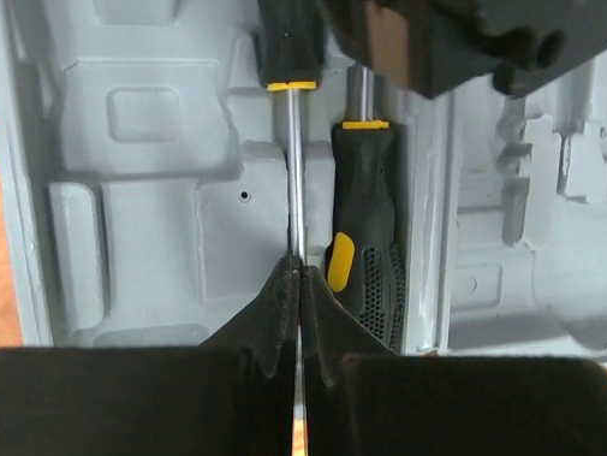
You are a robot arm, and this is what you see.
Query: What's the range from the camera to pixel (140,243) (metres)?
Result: about 0.14m
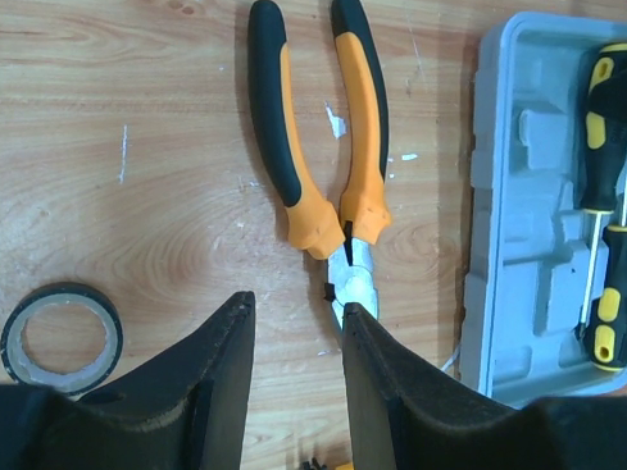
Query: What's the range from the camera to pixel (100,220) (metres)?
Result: about 0.19m
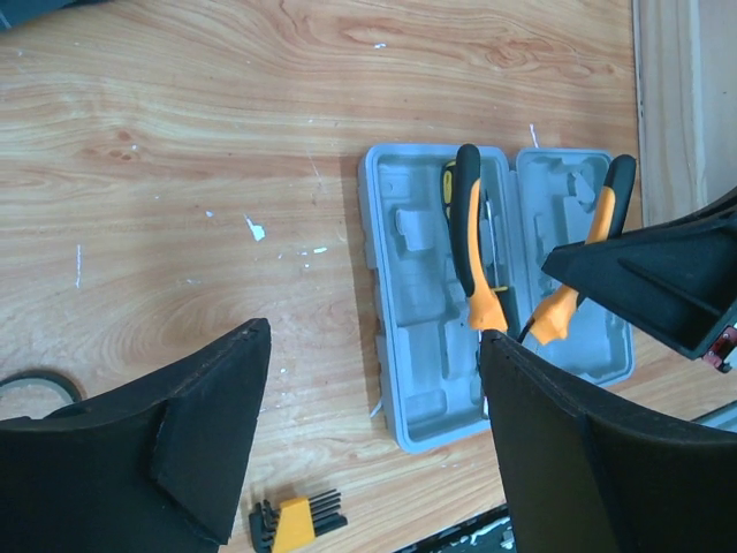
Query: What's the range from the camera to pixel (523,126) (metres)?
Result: about 0.38m
